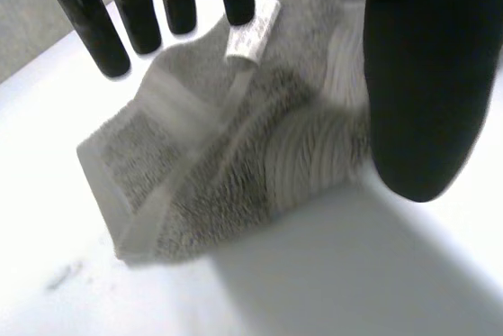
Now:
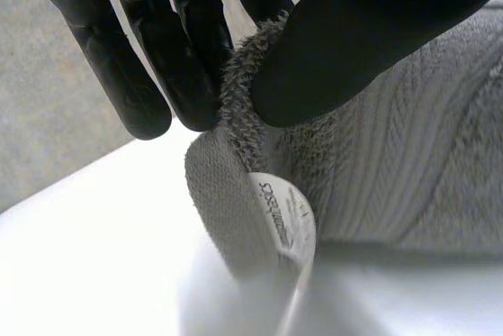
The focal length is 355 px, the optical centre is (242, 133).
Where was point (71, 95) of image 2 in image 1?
out of view
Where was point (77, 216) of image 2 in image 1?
[18, 113]
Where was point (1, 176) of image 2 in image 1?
out of view
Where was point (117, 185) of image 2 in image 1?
[49, 81]
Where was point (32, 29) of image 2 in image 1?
out of view
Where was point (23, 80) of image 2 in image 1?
out of view
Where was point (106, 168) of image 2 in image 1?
[38, 69]
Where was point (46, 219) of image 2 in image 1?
out of view
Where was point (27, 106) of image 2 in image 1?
out of view
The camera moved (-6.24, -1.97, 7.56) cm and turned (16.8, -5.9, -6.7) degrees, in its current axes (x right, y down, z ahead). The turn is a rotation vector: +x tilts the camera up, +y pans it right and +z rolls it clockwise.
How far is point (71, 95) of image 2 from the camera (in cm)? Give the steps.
Same point in image 1: out of view, so can't triangulate
Depth ≈ 60.5 cm
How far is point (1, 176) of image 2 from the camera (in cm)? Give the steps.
Same point in image 1: out of view, so can't triangulate
Depth ≈ 60.3 cm
